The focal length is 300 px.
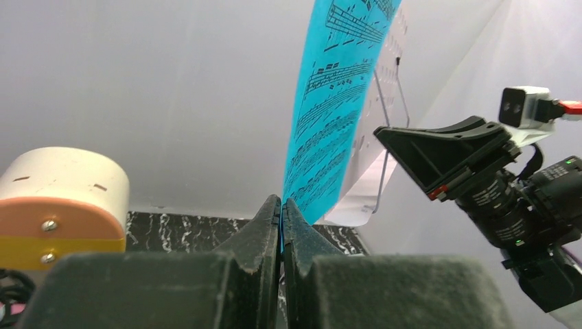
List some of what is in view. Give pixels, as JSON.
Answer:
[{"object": "sheet", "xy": [329, 123]}]

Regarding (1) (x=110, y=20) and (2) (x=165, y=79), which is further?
(2) (x=165, y=79)

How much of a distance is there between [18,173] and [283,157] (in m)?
0.649

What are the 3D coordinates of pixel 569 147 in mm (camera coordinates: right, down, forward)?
(660, -46, 682)

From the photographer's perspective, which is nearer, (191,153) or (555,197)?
(555,197)

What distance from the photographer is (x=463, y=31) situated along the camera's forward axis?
899mm

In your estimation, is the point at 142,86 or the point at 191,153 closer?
the point at 142,86

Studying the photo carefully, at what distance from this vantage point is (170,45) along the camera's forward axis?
679 millimetres

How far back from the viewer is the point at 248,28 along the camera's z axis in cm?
71.7

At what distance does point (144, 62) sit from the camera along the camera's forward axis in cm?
68.1

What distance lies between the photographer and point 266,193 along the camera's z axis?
1.016 m

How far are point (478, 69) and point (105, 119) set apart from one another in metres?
1.065

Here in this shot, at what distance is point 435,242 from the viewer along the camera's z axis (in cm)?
94.7

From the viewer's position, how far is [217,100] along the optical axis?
2.588 feet

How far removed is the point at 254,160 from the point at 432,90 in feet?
2.098

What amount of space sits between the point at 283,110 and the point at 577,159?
2.184ft

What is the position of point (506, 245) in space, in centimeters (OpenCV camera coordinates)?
(24.8, 8.7, 32.8)

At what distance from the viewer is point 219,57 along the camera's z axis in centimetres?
73.2
